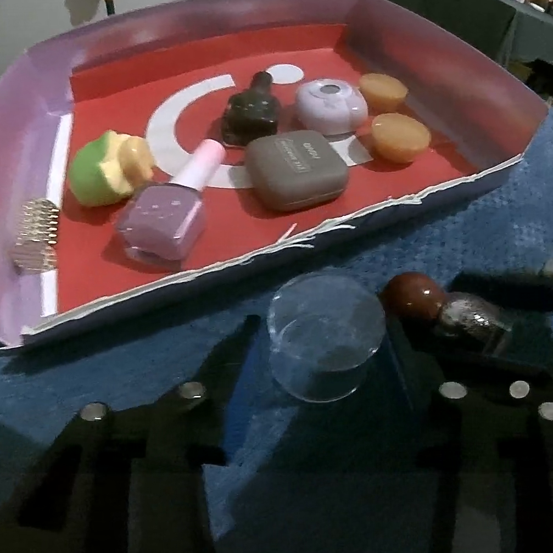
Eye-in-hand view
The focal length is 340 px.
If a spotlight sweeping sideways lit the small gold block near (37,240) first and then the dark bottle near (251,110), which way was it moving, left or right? right
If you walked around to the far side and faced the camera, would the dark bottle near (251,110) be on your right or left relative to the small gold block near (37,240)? left
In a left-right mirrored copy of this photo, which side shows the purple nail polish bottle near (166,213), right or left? right
